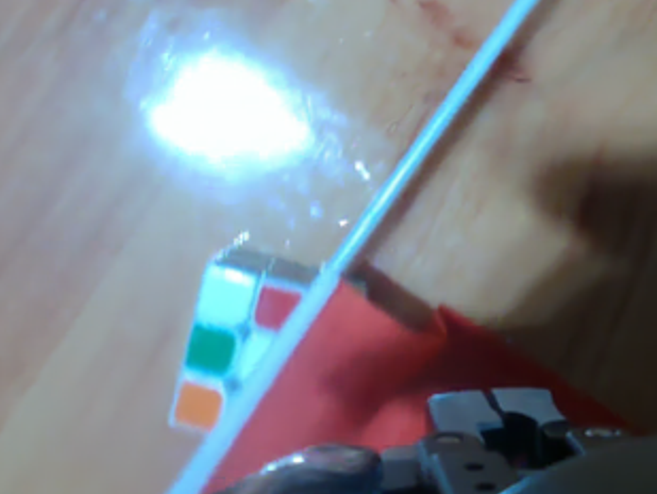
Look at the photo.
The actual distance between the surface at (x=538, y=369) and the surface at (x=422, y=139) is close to 9.8 cm.
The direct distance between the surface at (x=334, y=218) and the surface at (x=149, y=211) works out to 7.1 cm.
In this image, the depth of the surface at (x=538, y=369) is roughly 36.9 cm.
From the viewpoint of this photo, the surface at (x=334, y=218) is 36.8 cm away.
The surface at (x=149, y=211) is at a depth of 37.0 cm.
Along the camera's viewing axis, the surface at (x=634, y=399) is 36.9 cm out.
